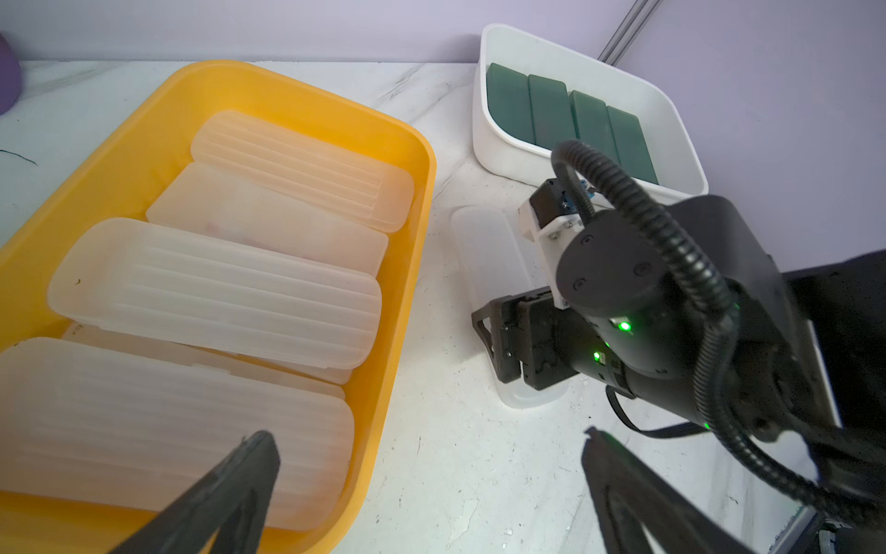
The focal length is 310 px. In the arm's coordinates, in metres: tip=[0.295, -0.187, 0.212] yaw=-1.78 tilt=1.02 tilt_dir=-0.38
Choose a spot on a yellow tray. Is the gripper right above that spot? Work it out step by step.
Yellow tray: pixel (158, 135)
Where the gripper would land: (373, 460)
Error right in the image ≈ -0.213 m
Error up in the image ≈ 0.230 m
Image right, in the arm's axes = (cos(yaw), sin(yaw)) = (cos(-1.78), sin(-1.78)) = (-0.208, -0.978)
Image up, in the arm's axes = (-sin(yaw), cos(yaw)) = (0.978, -0.208)
Move = error right × image right + error up × image up = -0.213 × (-0.208, -0.978) + 0.230 × (0.978, -0.208) = (0.269, 0.160) m
Goal = tip + move = (0.295, -0.187) + (0.269, 0.160) = (0.564, -0.027) m
Distance to move = √(0.269² + 0.160²) = 0.313 m
Lined up (within 0.02 m)? 0.313 ≥ 0.02, so no
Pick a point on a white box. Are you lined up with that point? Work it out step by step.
White box: pixel (508, 166)
Where the gripper would land: (373, 460)
Error right in the image ≈ 0.141 m
Error up in the image ≈ 0.318 m
Image right, in the arm's axes = (cos(yaw), sin(yaw)) = (cos(-1.78), sin(-1.78)) = (-0.208, -0.978)
Image up, in the arm's axes = (-sin(yaw), cos(yaw)) = (0.978, -0.208)
Move = error right × image right + error up × image up = 0.141 × (-0.208, -0.978) + 0.318 × (0.978, -0.208) = (0.282, -0.204) m
Goal = tip + move = (0.295, -0.187) + (0.282, -0.204) = (0.577, -0.391) m
Distance to move = √(0.282² + (-0.204)²) = 0.348 m
Lined up (within 0.02 m)? 0.348 ≥ 0.02, so no
